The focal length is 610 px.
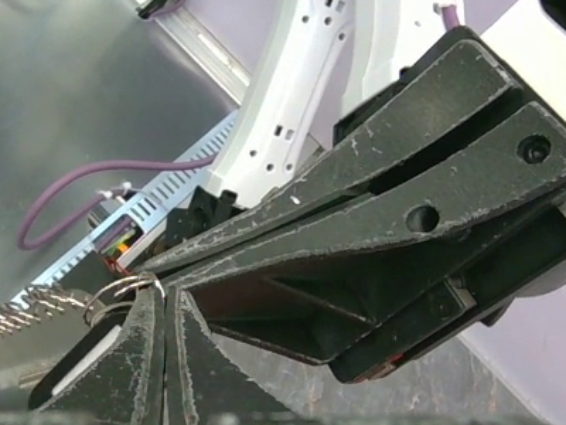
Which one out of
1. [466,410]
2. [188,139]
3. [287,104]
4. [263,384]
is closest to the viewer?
[287,104]

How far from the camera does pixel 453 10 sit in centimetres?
37.5

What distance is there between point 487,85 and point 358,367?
0.094m

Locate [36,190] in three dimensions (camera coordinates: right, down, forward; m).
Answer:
(-0.238, -0.022, 0.560)

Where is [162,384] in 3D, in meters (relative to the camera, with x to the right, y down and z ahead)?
(-0.018, 0.026, 0.090)

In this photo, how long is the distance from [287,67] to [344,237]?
1.114 ft

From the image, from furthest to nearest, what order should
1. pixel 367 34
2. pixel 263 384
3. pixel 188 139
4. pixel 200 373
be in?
pixel 188 139 → pixel 263 384 → pixel 367 34 → pixel 200 373

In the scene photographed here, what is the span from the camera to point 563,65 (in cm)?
18.5

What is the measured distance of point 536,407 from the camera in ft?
2.797

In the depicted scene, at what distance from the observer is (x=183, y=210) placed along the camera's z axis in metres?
0.517

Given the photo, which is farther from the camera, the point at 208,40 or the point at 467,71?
the point at 208,40

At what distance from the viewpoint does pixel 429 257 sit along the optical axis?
0.188 m

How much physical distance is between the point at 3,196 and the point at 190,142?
23.7cm

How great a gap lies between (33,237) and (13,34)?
9.63 inches

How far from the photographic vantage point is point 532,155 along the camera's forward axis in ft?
0.566

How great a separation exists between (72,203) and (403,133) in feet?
1.524

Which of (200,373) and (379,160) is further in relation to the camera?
(379,160)

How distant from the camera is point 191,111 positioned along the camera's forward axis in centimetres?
73.0

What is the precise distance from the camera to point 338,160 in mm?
178

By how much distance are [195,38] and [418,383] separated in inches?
19.83

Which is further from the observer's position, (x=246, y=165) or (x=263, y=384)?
(x=263, y=384)

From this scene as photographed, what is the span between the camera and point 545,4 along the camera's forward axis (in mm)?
191

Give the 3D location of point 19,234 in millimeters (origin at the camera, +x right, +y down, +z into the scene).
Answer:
(-241, 20, 527)
